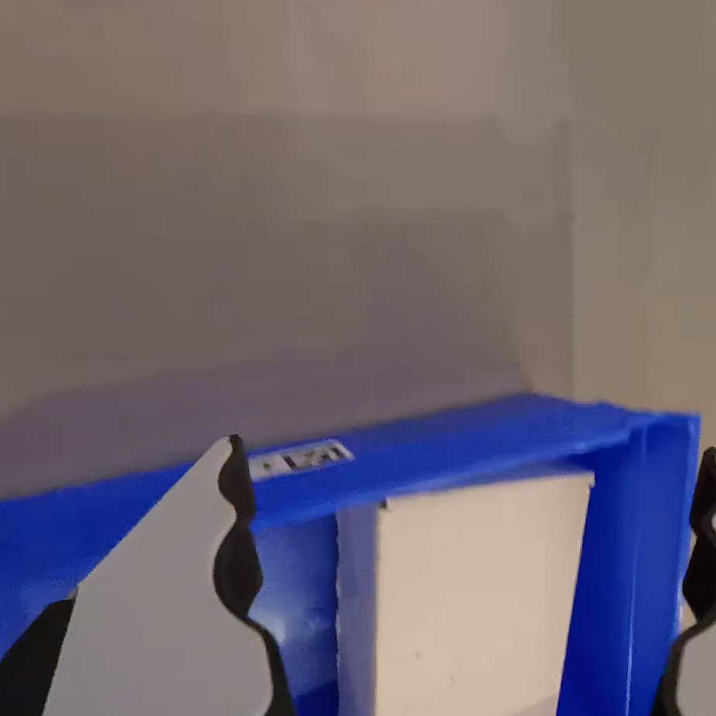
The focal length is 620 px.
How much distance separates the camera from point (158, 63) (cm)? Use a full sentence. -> The camera is separated from point (158, 63) by 25.5 centimeters.
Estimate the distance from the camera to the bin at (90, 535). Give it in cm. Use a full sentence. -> The depth at the bin at (90, 535) is 19.6 centimeters.
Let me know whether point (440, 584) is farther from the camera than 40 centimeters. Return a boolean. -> False
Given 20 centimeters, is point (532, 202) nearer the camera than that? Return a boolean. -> False
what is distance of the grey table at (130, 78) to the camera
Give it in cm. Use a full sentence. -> Along the camera's viewing axis, the grey table at (130, 78) is 25.3 centimeters out.
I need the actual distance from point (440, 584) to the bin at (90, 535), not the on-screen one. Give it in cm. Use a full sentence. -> A string stretched from point (440, 584) to the bin at (90, 535) would measure 13.6 centimeters.
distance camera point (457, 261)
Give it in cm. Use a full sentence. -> Seen from the camera, point (457, 261) lies at a depth of 29.7 centimeters.
